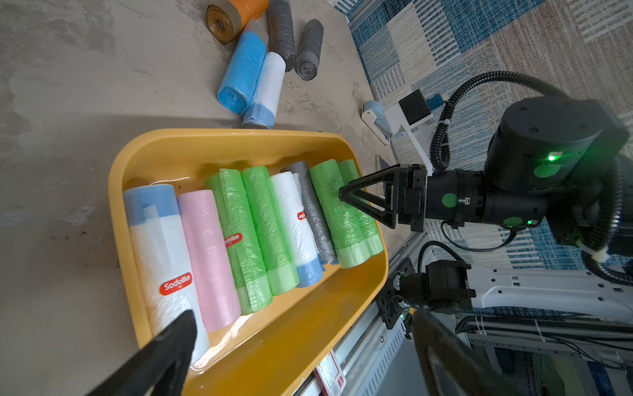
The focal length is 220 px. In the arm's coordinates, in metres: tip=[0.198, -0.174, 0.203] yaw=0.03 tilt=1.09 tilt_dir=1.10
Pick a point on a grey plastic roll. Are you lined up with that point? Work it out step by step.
Grey plastic roll: at (300, 168)
Spot straight below the gripper: (179, 306)
Offset right in the image ≈ 0.116 m
Offset up in the image ≈ 0.175 m
Image right, in the arm's axes = (cos(yaw), sin(yaw)) = (cos(0.03), sin(0.03)) = (1.000, 0.030)
Image up, in the arm's axes = (-sin(yaw), cos(yaw)) = (-0.030, 1.000)
Move = offset right · image right + offset up · image up = 0.116 · (1.000, 0.030) + 0.175 · (-0.030, 1.000) = (0.111, 0.178) m
Target = tip + move = (0.198, -0.174) + (0.111, 0.178) = (0.309, 0.004) m
Length of the move = √(0.111² + 0.178²) = 0.210 m
Lined up (within 0.02 m)? 0.210 ≥ 0.02, so no
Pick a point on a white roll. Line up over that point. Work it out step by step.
White roll: at (260, 114)
Spot straight below the gripper: (179, 306)
Offset right in the image ≈ 0.044 m
Offset up in the image ≈ 0.229 m
Image right, in the arm's axes = (cos(yaw), sin(yaw)) = (cos(0.03), sin(0.03)) = (1.000, 0.030)
Image up, in the arm's axes = (-sin(yaw), cos(yaw)) = (-0.030, 1.000)
Move = offset right · image right + offset up · image up = 0.044 · (1.000, 0.030) + 0.229 · (-0.030, 1.000) = (0.037, 0.230) m
Target = tip + move = (0.198, -0.174) + (0.037, 0.230) = (0.235, 0.056) m
Length of the move = √(0.037² + 0.230²) = 0.233 m
Already lined up (within 0.02 m)? 0.233 ≥ 0.02, so no
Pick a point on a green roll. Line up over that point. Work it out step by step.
Green roll: at (280, 264)
Spot straight below the gripper: (179, 306)
Offset right in the image ≈ 0.089 m
Offset up in the image ≈ 0.041 m
Image right, in the arm's axes = (cos(yaw), sin(yaw)) = (cos(0.03), sin(0.03)) = (1.000, 0.030)
Image up, in the arm's axes = (-sin(yaw), cos(yaw)) = (-0.030, 1.000)
Move = offset right · image right + offset up · image up = 0.089 · (1.000, 0.030) + 0.041 · (-0.030, 1.000) = (0.088, 0.044) m
Target = tip + move = (0.198, -0.174) + (0.088, 0.044) = (0.286, -0.130) m
Length of the move = √(0.088² + 0.044²) = 0.098 m
Already lined up (within 0.02 m)? 0.098 ≥ 0.02, so no
